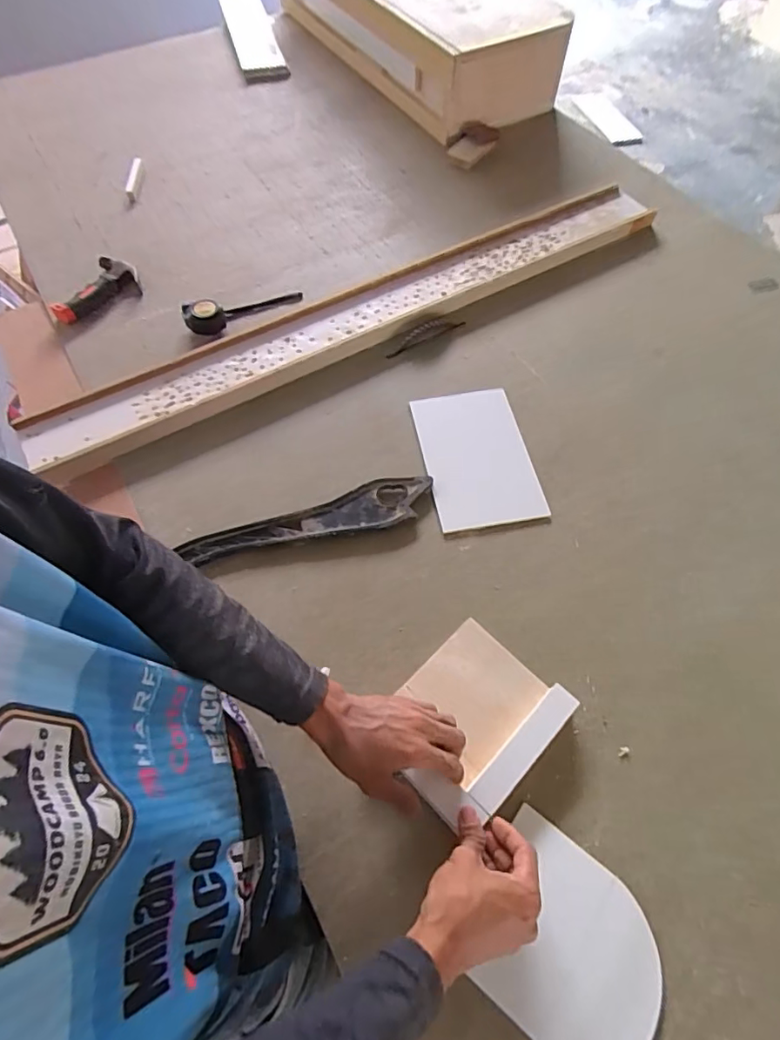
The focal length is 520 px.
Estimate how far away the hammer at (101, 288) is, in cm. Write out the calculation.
Edge pixels: (48, 307), (135, 269)
Actual size across the line of sight ~ 16.9 cm
Apparent size = sqrt((135 - 48)**2 + (307 - 269)**2) = 95 px
Depth = focal length * actual size / apparent size = 520 * 16.9 / 95 = 92.5 cm
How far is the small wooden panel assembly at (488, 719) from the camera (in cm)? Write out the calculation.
Edge pixels: (560, 685), (449, 828)
Actual size across the line of sight ~ 19.4 cm
Apparent size = sqrt((560 - 449)**2 + (828 - 685)**2) = 181 px
Depth = focal length * actual size / apparent size = 520 * 19.4 / 181 = 55.7 cm
